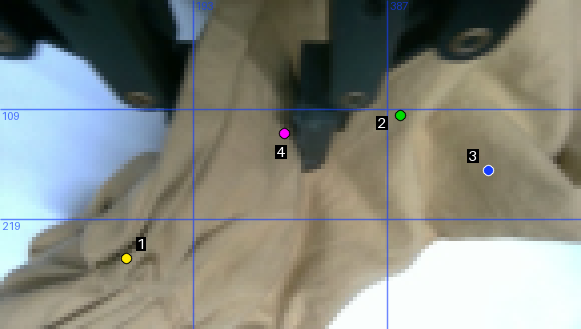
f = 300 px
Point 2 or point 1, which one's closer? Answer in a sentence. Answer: Point 1 sits closer.
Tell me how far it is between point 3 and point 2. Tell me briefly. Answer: Around 5.4 centimetres.
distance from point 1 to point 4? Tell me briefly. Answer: Roughly 5.5 centimetres in a straight line.
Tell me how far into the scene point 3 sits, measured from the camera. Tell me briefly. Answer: Roughly 12.7 centimetres.
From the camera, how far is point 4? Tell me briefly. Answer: Close to 8.9 centimetres.
